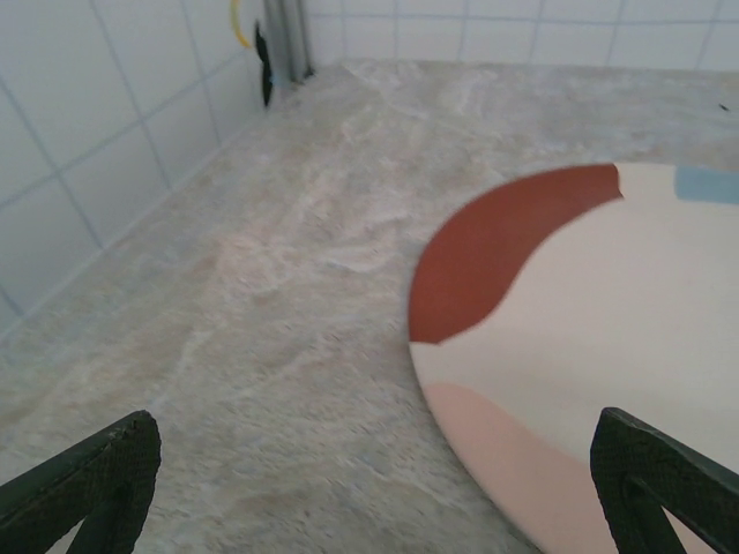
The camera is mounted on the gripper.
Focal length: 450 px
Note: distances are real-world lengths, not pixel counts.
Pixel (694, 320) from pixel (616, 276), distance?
0.036 metres
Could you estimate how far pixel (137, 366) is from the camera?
0.195 metres
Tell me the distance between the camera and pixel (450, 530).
0.138 metres
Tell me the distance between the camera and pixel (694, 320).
0.188 metres
